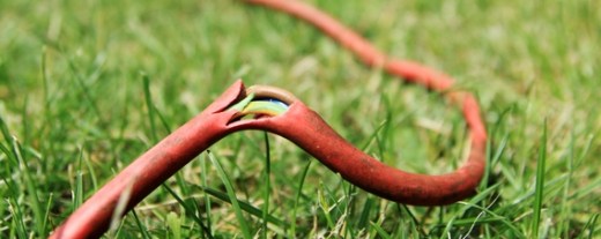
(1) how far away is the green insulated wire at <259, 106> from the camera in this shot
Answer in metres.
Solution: 0.306 metres
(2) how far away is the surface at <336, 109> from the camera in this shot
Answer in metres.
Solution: 0.447 metres
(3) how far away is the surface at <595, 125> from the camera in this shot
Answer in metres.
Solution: 0.417 metres
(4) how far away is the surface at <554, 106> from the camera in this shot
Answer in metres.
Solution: 0.443 metres
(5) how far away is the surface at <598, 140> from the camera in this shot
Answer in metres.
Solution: 0.406 metres
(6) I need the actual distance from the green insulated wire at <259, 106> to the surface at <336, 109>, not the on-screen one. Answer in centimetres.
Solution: 14.3 centimetres
